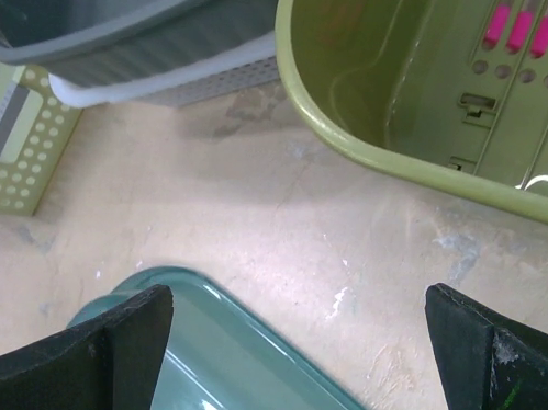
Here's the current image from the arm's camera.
Q1. how far from the olive green plastic basket at 7,131 are the gripper tips right now
Use centimetres. Use a full sentence.
A1. From the end effector fingertips to the olive green plastic basket at 7,131 it is 40.3 cm.

Q2. what sideways move puts the gripper in line with the container at 100,32? Use centimetres. Use a full sentence.
A2. The TCP must translate sideways to align with the container at 100,32, by 10.6 cm to the left.

